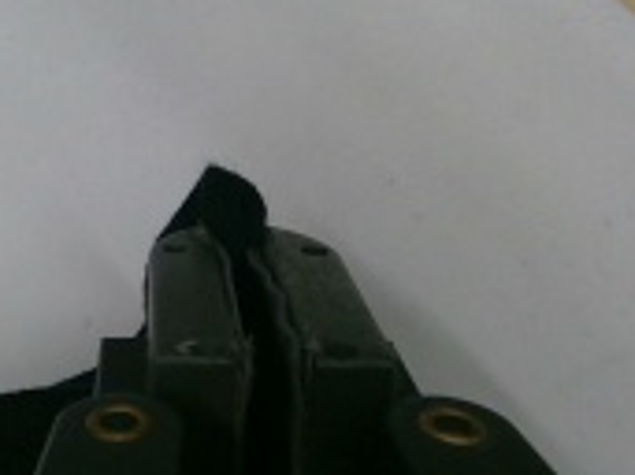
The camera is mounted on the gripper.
The point at (x=492, y=302) appears at a camera distance of fifteen centimetres.
The actual distance between the point at (x=514, y=150) and the point at (x=492, y=302) is close to three centimetres.
Measured from the camera, the point at (x=109, y=20) is seventeen centimetres away.
In this image, the depth of the point at (x=614, y=224) is roughly sixteen centimetres.
The vector from the point at (x=614, y=224) to the point at (x=369, y=16) has a length of six centimetres.
